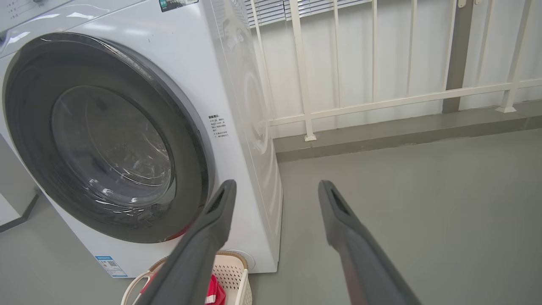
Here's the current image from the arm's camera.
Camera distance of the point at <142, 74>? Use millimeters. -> 345 millimeters
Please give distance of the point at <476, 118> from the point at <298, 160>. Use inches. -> 39.0 inches
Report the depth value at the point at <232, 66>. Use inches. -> 17.6 inches
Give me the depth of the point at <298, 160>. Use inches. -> 49.1 inches
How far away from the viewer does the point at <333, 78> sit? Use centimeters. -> 122.9 centimeters
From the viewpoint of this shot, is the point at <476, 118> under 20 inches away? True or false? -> False
